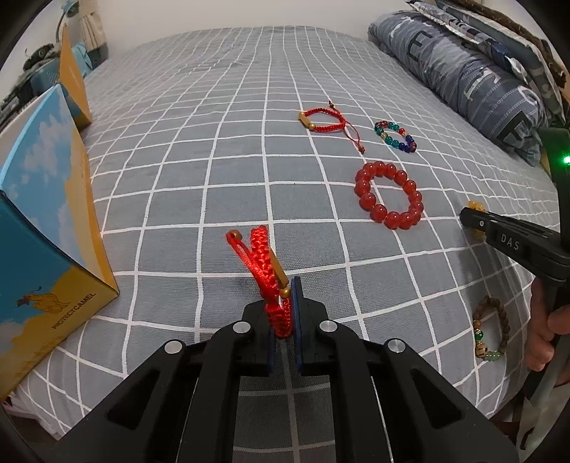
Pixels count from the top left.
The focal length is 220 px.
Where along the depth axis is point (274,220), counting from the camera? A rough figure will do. Somewhere near 16 cm.
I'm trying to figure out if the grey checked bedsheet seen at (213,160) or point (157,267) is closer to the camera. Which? Point (157,267).
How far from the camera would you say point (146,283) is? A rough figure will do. I'd estimate 12 cm.
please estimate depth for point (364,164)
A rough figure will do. It's 19 cm away.
